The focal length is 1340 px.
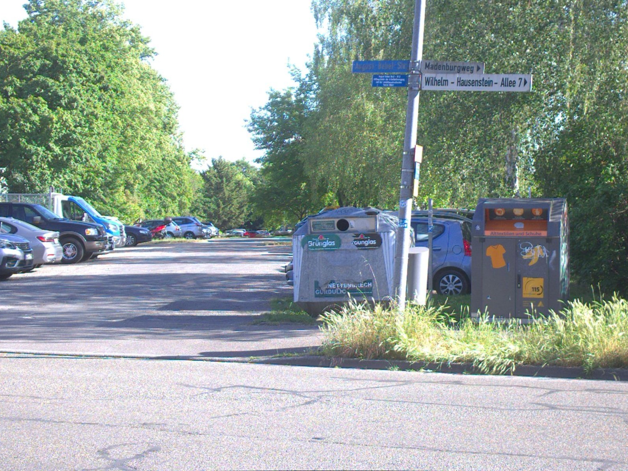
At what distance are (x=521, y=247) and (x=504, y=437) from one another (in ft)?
28.3

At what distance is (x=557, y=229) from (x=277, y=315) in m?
4.76

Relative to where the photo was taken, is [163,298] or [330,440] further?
[163,298]

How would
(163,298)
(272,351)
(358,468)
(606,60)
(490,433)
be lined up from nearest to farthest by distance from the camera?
(358,468) → (490,433) → (272,351) → (606,60) → (163,298)

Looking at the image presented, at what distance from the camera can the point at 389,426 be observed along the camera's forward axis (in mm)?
10441

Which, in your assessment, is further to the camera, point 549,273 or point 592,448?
point 549,273

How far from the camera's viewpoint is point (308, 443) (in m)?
9.47

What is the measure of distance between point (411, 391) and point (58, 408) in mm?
3576

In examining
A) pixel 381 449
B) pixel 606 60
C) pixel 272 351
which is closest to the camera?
pixel 381 449

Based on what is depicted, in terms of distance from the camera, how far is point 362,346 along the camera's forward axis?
15.6 m

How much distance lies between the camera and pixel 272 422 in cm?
1044

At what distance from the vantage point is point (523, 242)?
18.3 metres

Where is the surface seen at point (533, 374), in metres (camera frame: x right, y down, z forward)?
(2.38, 1.50, 14.55)

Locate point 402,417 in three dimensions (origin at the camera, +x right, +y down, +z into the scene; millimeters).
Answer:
(718, 1468, 10923)

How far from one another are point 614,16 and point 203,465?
13.0m

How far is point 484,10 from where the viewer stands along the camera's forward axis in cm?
2404

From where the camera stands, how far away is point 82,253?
40.1 m

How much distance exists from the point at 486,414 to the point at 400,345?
163 inches

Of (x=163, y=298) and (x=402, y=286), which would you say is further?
(x=163, y=298)

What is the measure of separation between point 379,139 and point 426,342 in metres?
43.7

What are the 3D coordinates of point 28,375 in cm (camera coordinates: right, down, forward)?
(-302, 147, 1422)

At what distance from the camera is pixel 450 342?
15.7 meters

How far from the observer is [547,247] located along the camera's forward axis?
18.2 meters
